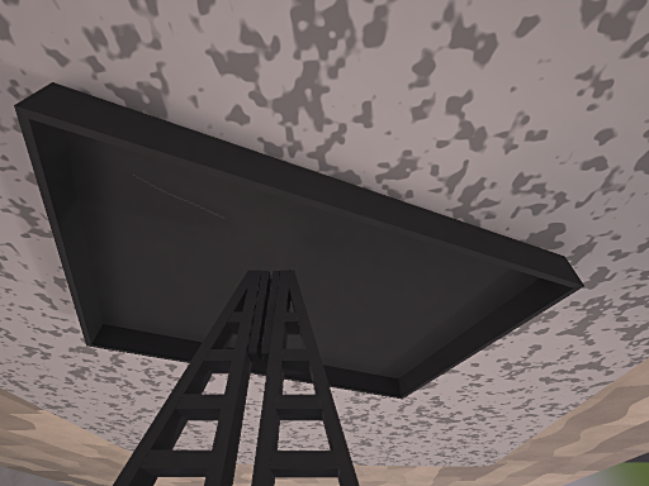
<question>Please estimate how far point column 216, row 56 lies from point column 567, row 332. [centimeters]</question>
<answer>It's about 19.2 centimeters.</answer>
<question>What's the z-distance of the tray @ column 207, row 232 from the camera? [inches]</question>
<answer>4.4 inches, roughly.</answer>
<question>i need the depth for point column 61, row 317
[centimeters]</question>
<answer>That's 16.1 centimeters.</answer>
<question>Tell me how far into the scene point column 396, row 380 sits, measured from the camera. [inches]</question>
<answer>Its depth is about 7.8 inches.</answer>
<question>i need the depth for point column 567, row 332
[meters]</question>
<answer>The camera is 0.162 meters from point column 567, row 332.</answer>
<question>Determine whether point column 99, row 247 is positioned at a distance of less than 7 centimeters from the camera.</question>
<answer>No</answer>
